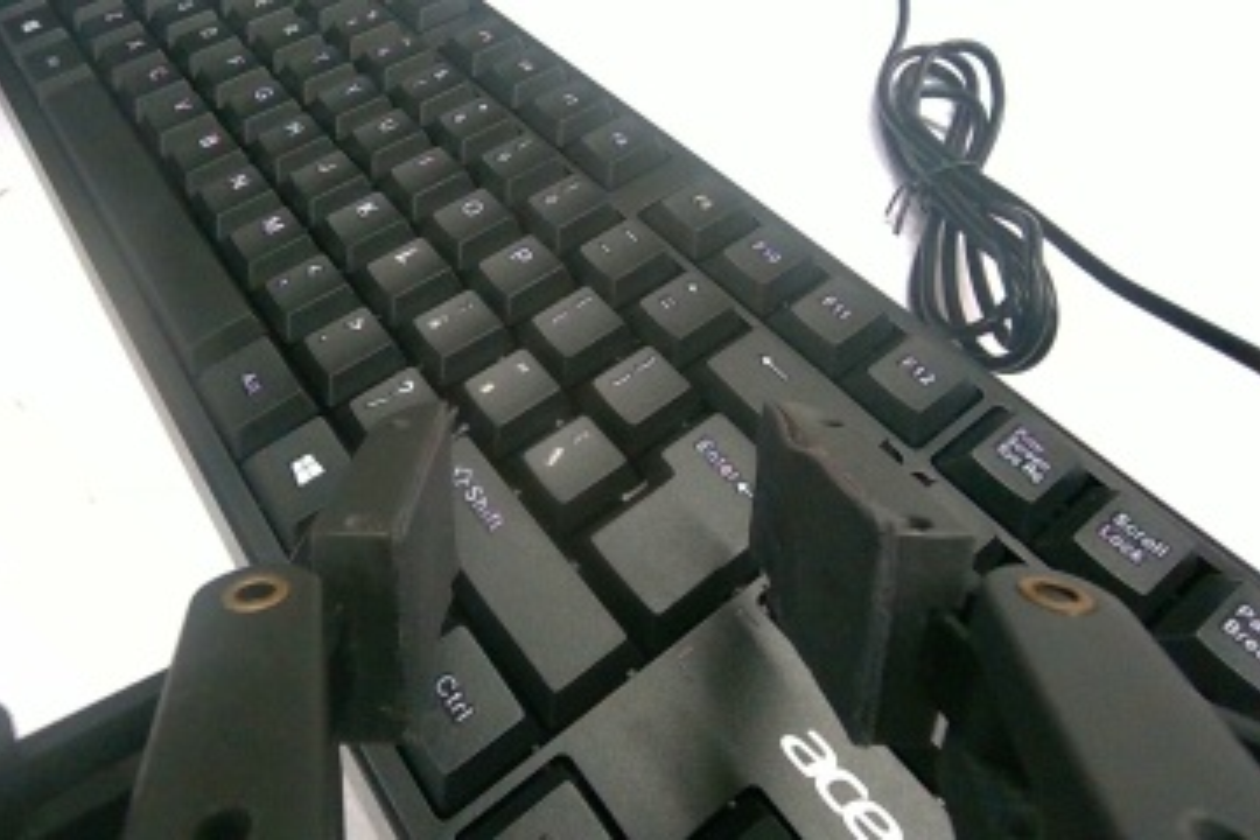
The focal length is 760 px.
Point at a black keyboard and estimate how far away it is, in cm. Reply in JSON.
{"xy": [393, 225], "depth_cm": 16.5}
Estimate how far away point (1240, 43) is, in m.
0.232
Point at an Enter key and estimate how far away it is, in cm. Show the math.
Location: (666, 554)
Opposite edges: (649, 496), (738, 586)
Size in the image = √((738 − 649)² + (586 − 496)²) = 127 px
Real size ≈ 2.0 cm
Depth = focal length × real size / size in the image = 760 × 2.0 / 127 = 12.0 cm
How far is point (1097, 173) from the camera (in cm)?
20.0
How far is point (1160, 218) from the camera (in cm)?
19.0
